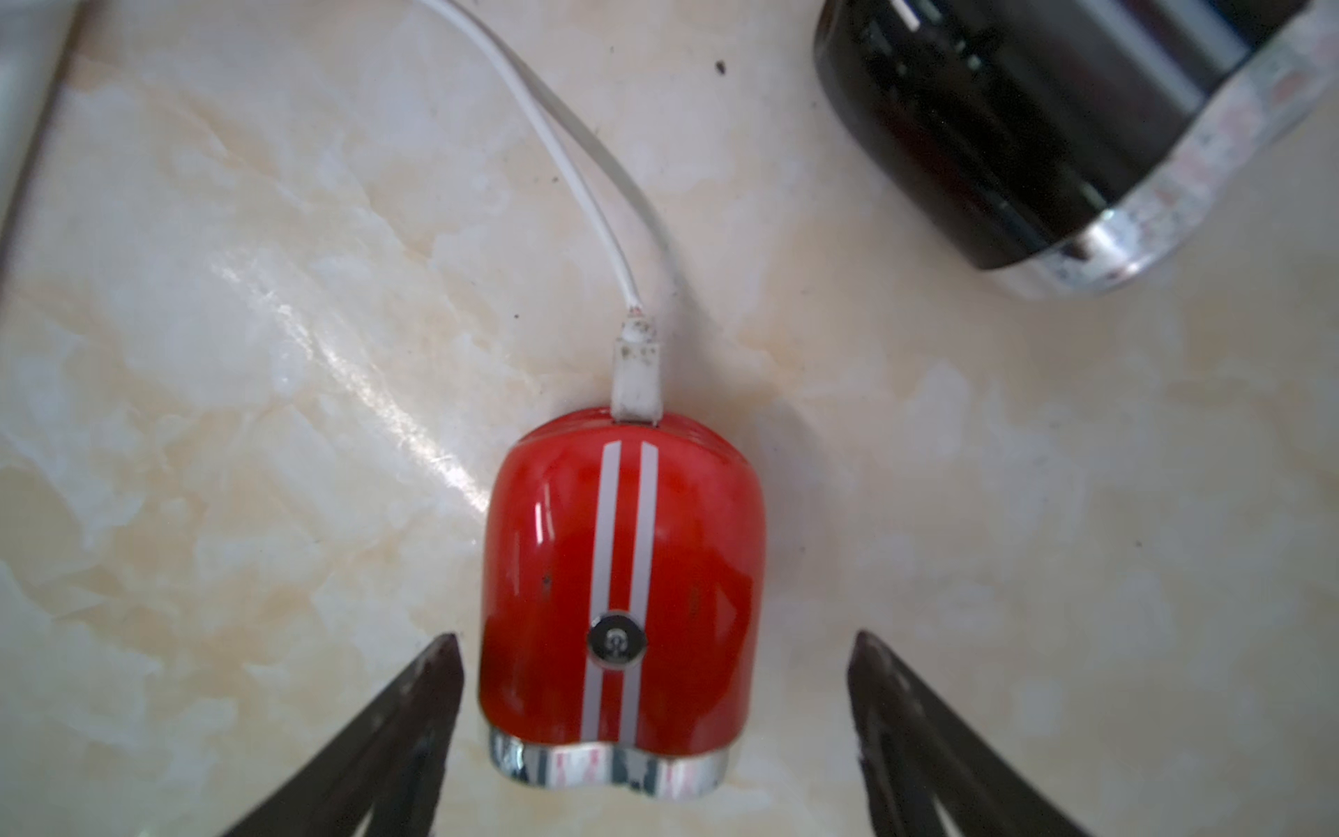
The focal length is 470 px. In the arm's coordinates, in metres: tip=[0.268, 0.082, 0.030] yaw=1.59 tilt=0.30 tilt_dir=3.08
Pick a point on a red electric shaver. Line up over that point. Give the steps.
Red electric shaver: at (623, 579)
Spot straight below the gripper: (656, 668)
Offset right in the image ≈ -0.007 m
Offset up in the image ≈ 0.025 m
Image right, in the arm's axes = (cos(yaw), sin(yaw)) = (cos(1.59), sin(1.59)) = (-0.019, 1.000)
Image up, in the arm's axes = (-sin(yaw), cos(yaw)) = (-1.000, -0.019)
Move = offset right × image right + offset up × image up = -0.007 × (-0.019, 1.000) + 0.025 × (-1.000, -0.019) = (-0.025, -0.007) m
New position = tip + move = (0.268, 0.082) + (-0.025, -0.007) = (0.243, 0.075) m
Distance to move = √((-0.025)² + (-0.007)²) = 0.026 m
Lined up to begin with (within 0.02 m)? 0.026 ≥ 0.02, so no
